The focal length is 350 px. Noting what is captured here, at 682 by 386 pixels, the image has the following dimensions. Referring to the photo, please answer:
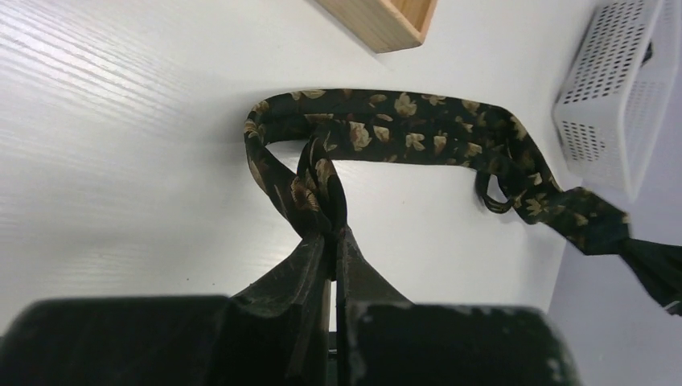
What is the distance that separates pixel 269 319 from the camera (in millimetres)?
41

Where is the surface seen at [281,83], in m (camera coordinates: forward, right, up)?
(0.246, -0.045, 0.080)

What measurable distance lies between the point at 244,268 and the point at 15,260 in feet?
0.399

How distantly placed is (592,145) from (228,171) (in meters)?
0.592

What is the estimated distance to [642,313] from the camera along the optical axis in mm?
653

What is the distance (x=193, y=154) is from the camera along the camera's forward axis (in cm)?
21.4

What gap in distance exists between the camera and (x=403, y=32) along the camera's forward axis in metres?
0.258

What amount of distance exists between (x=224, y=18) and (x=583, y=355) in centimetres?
85.8

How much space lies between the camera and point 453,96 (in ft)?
1.261

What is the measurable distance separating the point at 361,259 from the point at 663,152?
2.842 ft

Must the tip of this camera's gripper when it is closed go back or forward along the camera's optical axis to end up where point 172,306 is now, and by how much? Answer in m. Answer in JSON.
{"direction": "back", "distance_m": 0.116}

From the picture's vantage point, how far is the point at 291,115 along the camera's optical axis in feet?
0.801

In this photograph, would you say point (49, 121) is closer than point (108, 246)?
Yes

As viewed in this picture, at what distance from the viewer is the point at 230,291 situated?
246mm

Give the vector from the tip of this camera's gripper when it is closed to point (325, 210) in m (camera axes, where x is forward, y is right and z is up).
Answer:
(0.009, -0.005, 0.011)

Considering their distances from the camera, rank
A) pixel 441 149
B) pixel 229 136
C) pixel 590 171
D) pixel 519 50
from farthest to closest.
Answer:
1. pixel 590 171
2. pixel 519 50
3. pixel 441 149
4. pixel 229 136

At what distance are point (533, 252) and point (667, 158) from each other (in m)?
0.352

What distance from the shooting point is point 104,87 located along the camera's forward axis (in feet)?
0.588

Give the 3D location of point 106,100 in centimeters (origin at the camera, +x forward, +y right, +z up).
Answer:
(18.1, -12.5, 5.1)

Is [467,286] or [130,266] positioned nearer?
[130,266]

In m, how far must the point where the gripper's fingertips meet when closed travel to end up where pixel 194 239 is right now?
0.118

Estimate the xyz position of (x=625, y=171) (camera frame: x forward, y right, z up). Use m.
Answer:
(0.564, 0.457, 0.042)

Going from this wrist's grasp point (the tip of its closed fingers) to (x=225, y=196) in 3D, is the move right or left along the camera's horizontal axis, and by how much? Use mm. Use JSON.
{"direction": "left", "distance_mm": 75}

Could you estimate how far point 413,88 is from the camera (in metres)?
0.339

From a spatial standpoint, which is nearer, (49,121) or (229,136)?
(49,121)

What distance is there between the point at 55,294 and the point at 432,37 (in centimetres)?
35.7

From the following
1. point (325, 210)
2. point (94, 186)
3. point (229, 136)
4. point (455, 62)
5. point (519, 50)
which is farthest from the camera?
point (519, 50)
